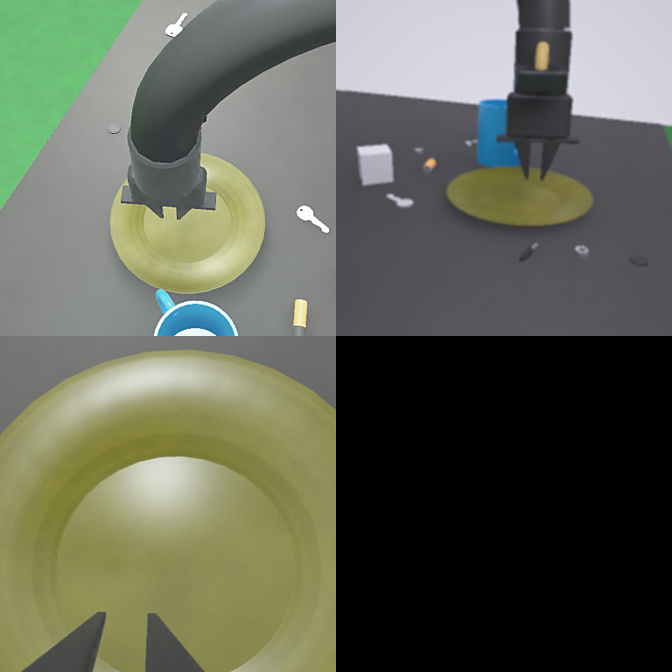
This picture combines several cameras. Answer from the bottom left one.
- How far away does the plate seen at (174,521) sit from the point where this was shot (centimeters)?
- about 16cm
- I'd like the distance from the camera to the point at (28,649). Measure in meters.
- about 0.16m
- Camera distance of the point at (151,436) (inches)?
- about 6in
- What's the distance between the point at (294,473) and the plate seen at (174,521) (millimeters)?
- about 59mm
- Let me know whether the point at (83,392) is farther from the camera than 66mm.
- yes
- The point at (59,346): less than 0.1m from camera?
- no
